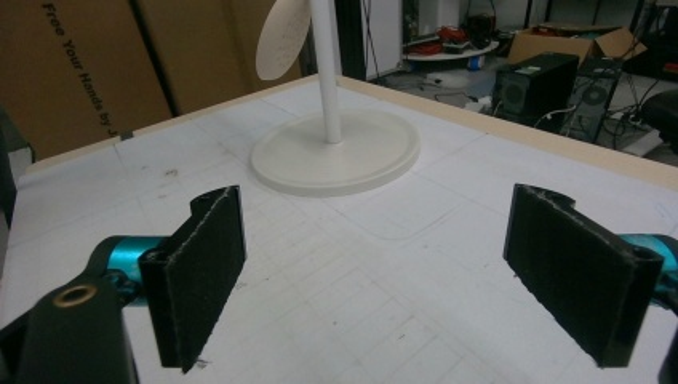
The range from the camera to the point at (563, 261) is 7.8 centimeters.
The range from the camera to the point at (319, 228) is 31.6 centimeters.
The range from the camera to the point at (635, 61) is 237.7 centimeters.
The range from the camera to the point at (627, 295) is 6.2 centimeters.
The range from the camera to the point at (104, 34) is 138.3 centimeters.
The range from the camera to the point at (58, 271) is 30.6 centimeters.
